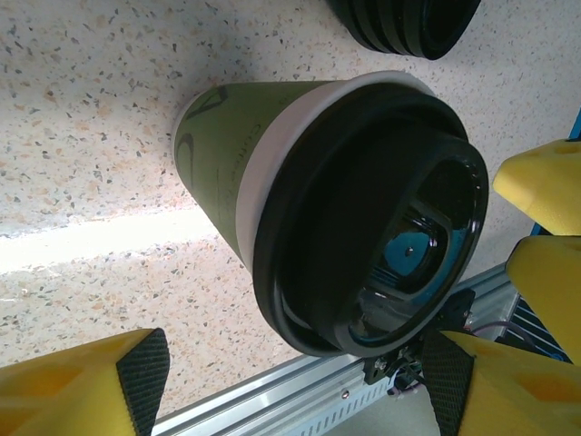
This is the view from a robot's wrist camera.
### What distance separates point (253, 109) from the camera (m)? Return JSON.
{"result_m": 0.111}

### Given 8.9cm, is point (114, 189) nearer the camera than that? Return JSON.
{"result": false}

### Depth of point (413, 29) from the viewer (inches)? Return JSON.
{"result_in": 6.6}

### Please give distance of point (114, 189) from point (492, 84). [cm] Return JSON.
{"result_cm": 33.8}

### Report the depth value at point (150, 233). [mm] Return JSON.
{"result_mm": 190}

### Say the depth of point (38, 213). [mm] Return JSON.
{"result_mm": 157}

